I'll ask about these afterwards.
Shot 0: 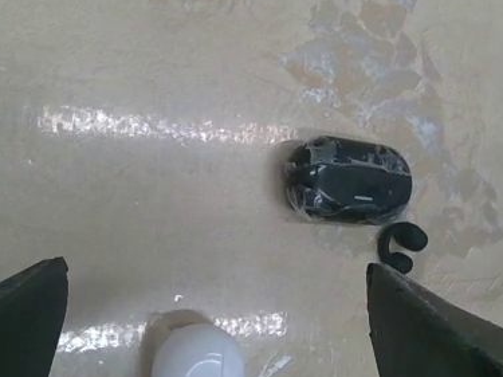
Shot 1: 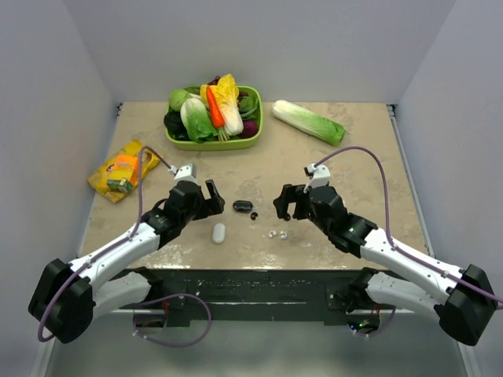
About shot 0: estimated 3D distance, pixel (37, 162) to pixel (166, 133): 5.4cm
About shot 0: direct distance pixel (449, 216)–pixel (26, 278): 24.1cm
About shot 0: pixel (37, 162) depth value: 20.6cm
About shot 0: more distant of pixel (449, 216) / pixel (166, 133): Pixel (449, 216)
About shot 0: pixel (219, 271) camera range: 23.8cm
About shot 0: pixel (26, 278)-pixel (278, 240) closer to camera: Pixel (26, 278)
